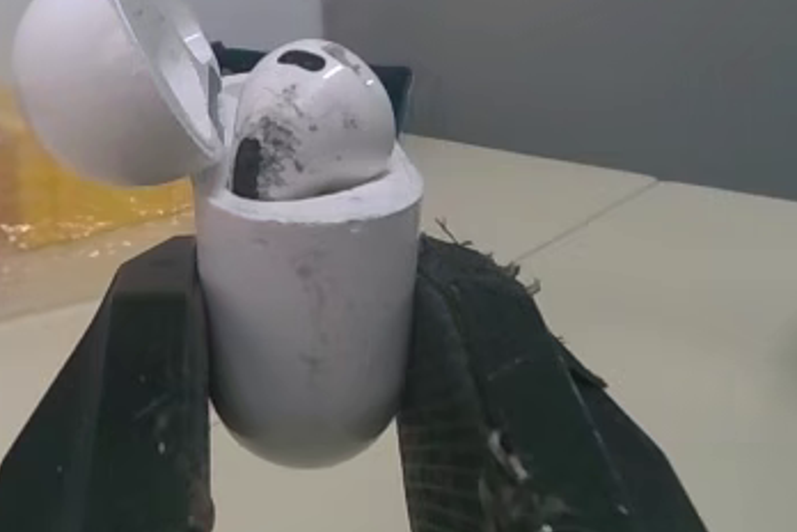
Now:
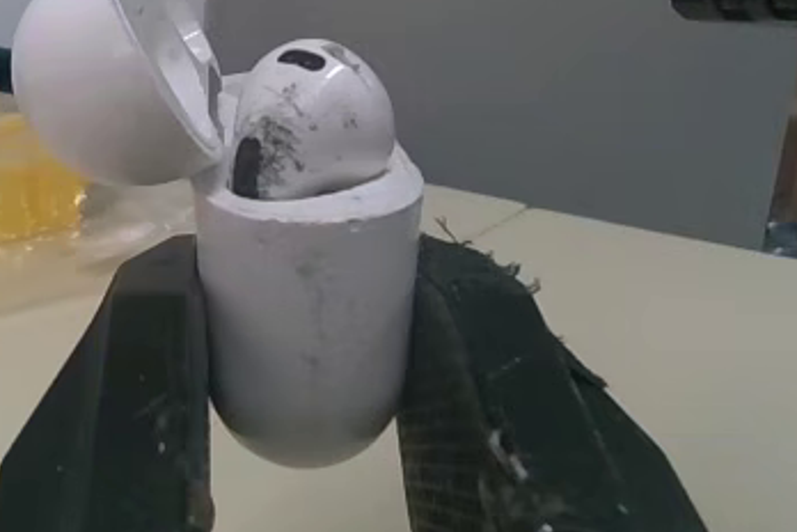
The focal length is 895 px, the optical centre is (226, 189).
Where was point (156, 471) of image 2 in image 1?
on the gripper
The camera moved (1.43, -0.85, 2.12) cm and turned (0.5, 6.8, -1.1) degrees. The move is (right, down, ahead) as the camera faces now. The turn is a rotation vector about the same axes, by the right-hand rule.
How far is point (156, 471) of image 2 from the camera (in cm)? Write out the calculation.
In image 1: it moves with the camera, so can't triangulate
Depth ≈ 6.2 cm
